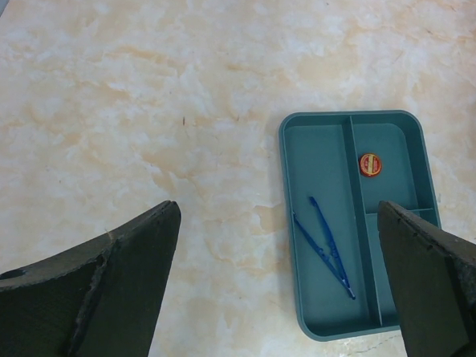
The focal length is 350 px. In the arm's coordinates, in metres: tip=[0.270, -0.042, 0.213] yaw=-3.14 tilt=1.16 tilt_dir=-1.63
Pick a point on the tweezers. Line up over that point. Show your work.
Tweezers: at (338, 270)
Where the gripper would land: (244, 243)
Offset right in the picture ~ 0.093 m
Offset up in the picture ~ -0.024 m
Picture right, in the arm's axes = (cos(yaw), sin(yaw)) = (cos(-3.14), sin(-3.14)) = (-1.000, -0.002)
Picture up, in the arm's axes = (-sin(yaw), cos(yaw)) = (0.002, -1.000)
Move = offset right * picture right + offset up * picture up = 0.093 * (-1.000, -0.002) + (-0.024) * (0.002, -1.000) = (-0.093, 0.024) m
New position = tip + move = (0.270, -0.042) + (-0.093, 0.024) = (0.177, -0.018) m
Distance to move = sqrt((-0.093)**2 + 0.024**2) = 0.096 m
Lined up to begin with (within 0.02 m)? 0.096 >= 0.02, so no
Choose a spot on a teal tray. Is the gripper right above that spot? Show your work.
Teal tray: at (327, 138)
Where the gripper would land: (244, 243)
Offset right in the picture ~ 0.085 m
Offset up in the picture ~ 0.114 m
Picture right, in the arm's axes = (cos(yaw), sin(yaw)) = (cos(-3.14), sin(-3.14)) = (-1.000, -0.002)
Picture up, in the arm's axes = (-sin(yaw), cos(yaw)) = (0.002, -1.000)
Move = offset right * picture right + offset up * picture up = 0.085 * (-1.000, -0.002) + 0.114 * (0.002, -1.000) = (-0.085, -0.114) m
New position = tip + move = (0.270, -0.042) + (-0.085, -0.114) = (0.185, -0.156) m
Distance to move = sqrt((-0.085)**2 + (-0.114)**2) = 0.142 m
Lined up (within 0.02 m)? 0.142 >= 0.02, so no
